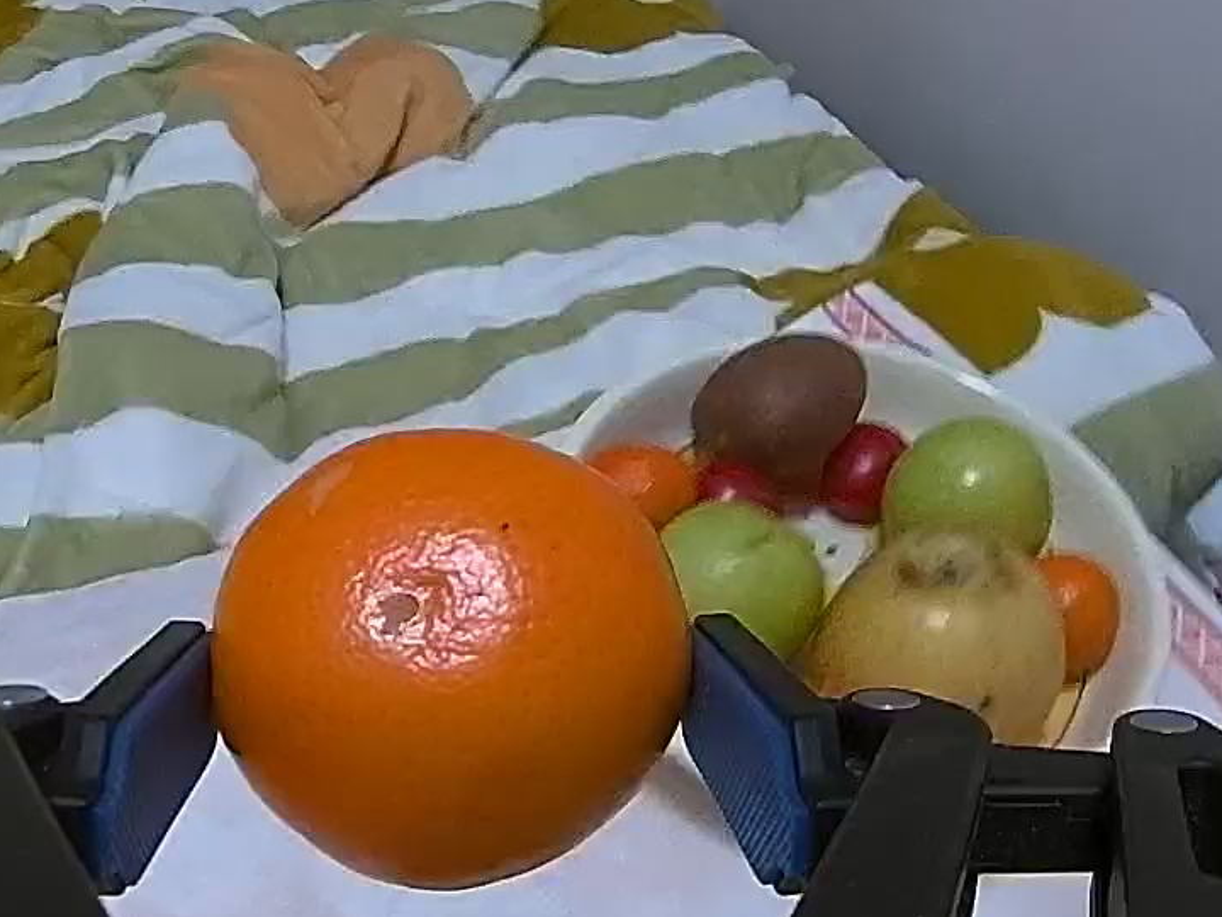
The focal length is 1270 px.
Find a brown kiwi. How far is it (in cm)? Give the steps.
Pixel: (786, 396)
Opposite edges: (711, 373), (847, 429)
Apparent span = √((847 - 711)² + (429 - 373)²) = 147 px
Actual span ≈ 4.8 cm
Depth = focal length × actual span / apparent span = 1270 × 4.8 / 147 = 41.5 cm
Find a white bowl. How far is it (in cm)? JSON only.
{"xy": [908, 389], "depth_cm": 43.5}
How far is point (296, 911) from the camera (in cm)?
30.3
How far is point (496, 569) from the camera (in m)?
0.135
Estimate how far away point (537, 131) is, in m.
0.959
